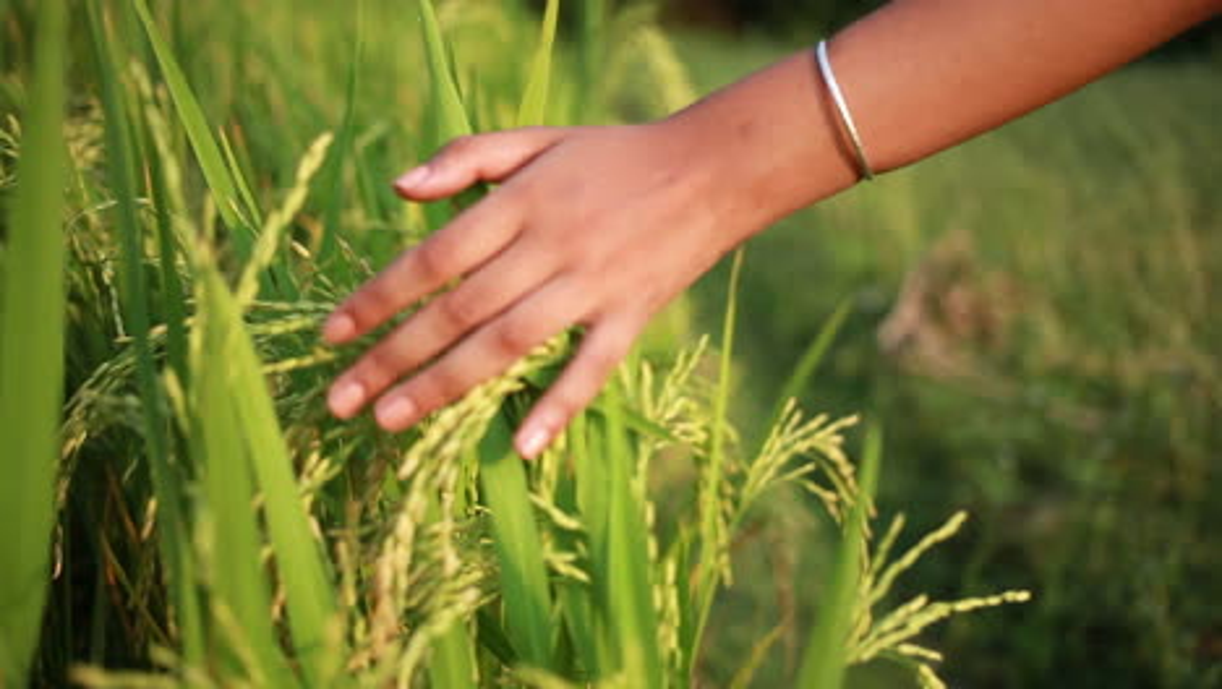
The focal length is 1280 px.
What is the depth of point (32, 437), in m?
0.406
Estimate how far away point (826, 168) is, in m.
0.509
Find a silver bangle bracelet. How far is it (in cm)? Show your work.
Pixel: (844, 110)
Edges: (821, 43), (870, 178)
Size in pixels = sqrt((870 - 821)**2 + (178 - 43)**2) = 144 px
True size ~ 5.6 cm
Depth = focal length * true size / size in pixels = 1280 * 5.6 / 144 = 49.8 cm
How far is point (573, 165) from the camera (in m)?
0.472
